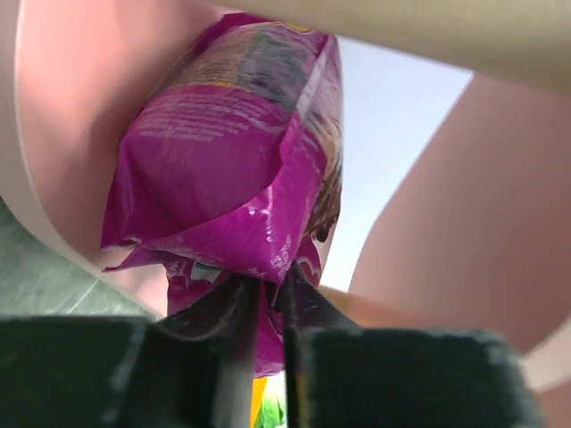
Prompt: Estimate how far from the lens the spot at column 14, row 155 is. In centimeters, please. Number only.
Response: 9.7

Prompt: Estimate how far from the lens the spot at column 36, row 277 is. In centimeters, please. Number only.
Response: 15.7

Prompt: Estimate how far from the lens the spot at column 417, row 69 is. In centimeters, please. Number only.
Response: 45.1

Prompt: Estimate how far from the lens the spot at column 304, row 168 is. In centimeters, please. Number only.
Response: 11.2

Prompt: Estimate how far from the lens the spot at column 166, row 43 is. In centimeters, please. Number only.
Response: 14.6

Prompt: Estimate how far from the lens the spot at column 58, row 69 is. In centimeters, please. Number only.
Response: 9.7

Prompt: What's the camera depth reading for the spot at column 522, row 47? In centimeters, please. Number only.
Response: 9.0

